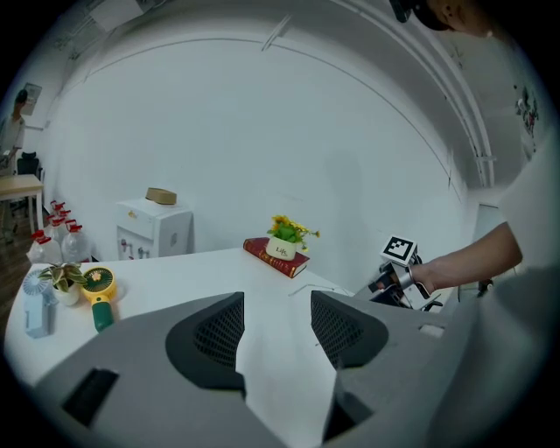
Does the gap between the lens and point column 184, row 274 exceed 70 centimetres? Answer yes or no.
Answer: no
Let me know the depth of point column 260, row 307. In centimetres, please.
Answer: about 30.4 centimetres
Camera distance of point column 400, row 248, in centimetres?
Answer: about 22.0 centimetres
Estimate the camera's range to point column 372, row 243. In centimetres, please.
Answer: about 92.0 centimetres
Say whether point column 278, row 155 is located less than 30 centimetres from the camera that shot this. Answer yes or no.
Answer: no
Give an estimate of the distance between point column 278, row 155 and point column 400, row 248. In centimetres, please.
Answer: about 71.5 centimetres
